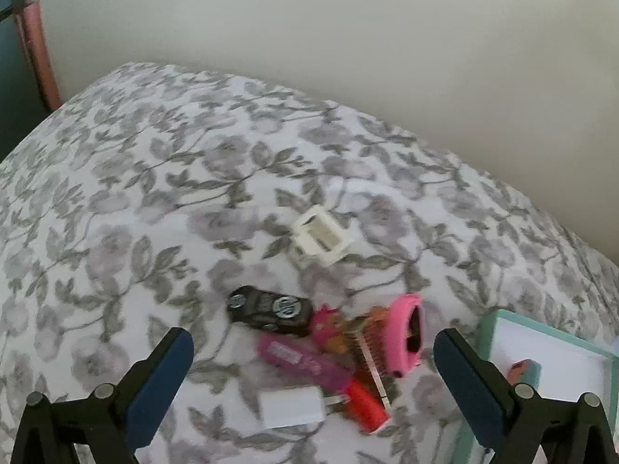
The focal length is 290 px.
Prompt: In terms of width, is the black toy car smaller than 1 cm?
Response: No.

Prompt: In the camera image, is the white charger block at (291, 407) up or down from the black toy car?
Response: Down.

